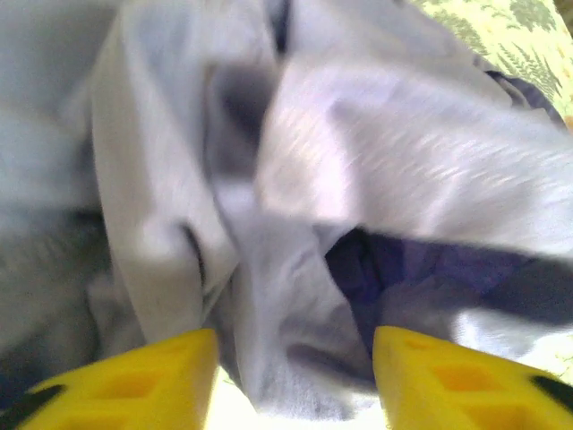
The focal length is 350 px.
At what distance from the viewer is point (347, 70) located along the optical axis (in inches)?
2.92

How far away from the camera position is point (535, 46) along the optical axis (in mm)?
428

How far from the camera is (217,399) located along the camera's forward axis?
0.150m

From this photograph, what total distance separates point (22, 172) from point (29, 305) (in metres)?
0.038

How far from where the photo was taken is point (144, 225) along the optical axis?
3.38 inches

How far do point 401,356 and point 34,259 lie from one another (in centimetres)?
10.5

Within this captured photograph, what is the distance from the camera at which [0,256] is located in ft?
0.317

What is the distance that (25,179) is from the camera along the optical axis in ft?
0.328

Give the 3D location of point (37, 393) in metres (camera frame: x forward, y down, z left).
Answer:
(0.062, 0.032, 0.045)

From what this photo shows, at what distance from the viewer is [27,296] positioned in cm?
10.0

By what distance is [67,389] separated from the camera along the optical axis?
0.063 metres

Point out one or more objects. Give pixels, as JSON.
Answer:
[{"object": "t-shirt", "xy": [403, 151]}]

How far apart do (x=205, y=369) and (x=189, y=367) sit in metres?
0.012

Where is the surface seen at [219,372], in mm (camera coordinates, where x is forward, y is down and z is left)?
(153, 69, 31)

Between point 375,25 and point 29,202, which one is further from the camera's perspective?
point 375,25

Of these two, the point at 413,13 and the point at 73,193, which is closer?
the point at 73,193

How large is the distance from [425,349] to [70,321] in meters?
0.102

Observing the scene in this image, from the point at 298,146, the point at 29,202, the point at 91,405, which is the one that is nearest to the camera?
the point at 91,405
